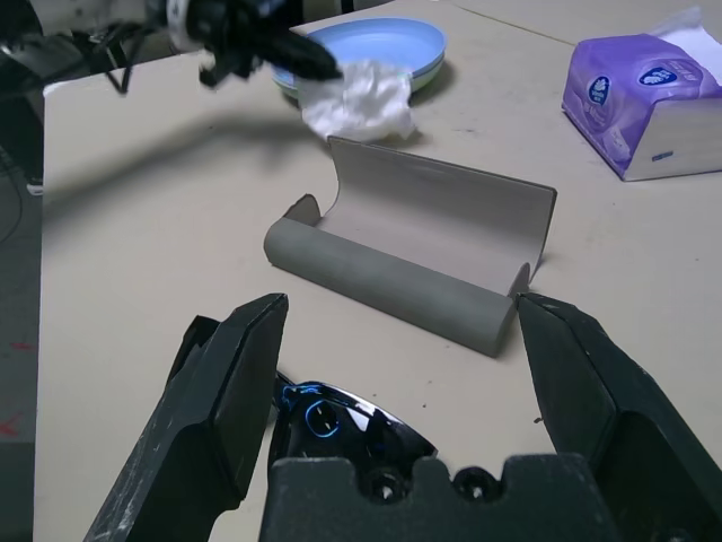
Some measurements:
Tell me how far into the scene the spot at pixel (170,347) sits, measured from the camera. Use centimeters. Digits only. 24.6
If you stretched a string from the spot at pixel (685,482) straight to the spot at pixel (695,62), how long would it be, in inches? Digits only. 13.7
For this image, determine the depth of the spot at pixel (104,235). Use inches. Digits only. 12.8
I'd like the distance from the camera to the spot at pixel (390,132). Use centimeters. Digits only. 37.0
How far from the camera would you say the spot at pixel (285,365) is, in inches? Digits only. 9.1
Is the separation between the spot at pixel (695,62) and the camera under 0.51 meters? yes
